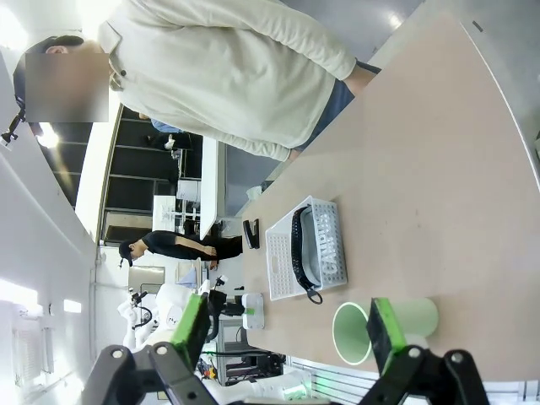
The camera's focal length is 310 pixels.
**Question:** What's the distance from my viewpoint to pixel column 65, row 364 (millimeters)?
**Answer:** Measured from the camera, pixel column 65, row 364 is 2927 mm away.

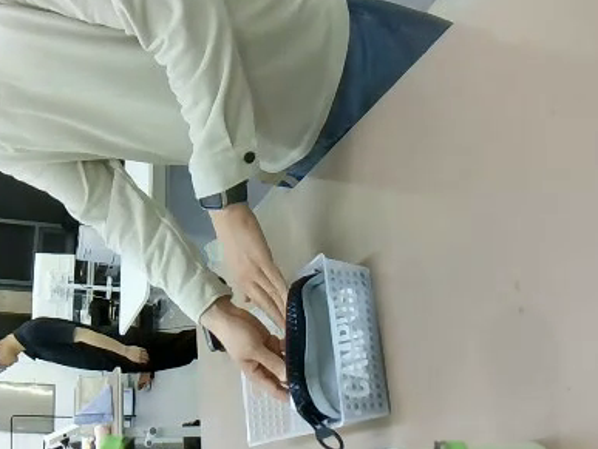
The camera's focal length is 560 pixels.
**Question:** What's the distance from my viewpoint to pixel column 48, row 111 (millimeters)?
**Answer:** Measured from the camera, pixel column 48, row 111 is 723 mm away.

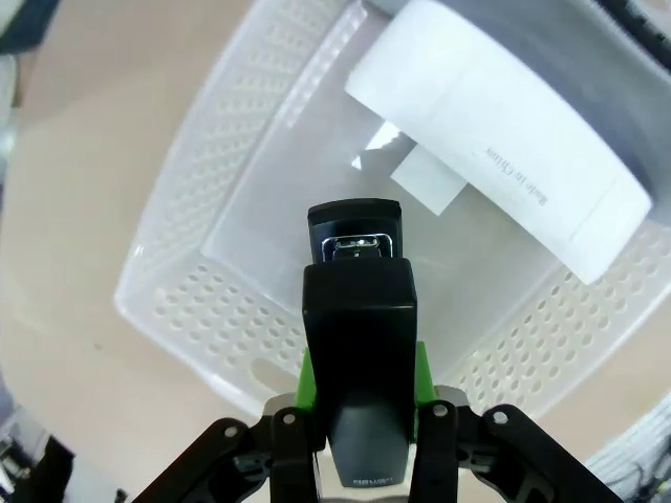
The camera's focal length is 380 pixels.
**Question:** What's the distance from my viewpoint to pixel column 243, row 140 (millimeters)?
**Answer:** Measured from the camera, pixel column 243, row 140 is 190 mm away.

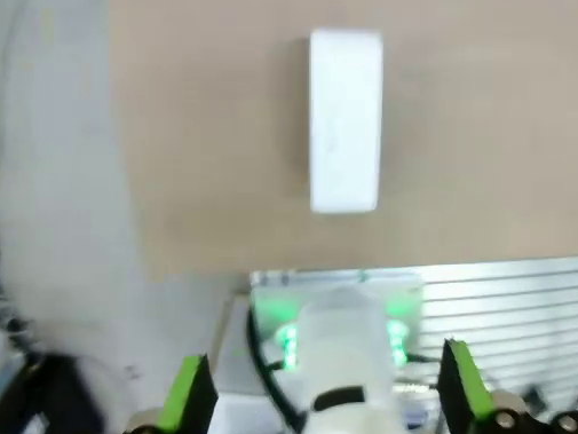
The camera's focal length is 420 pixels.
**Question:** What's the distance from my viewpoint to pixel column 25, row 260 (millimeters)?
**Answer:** Measured from the camera, pixel column 25, row 260 is 1439 mm away.

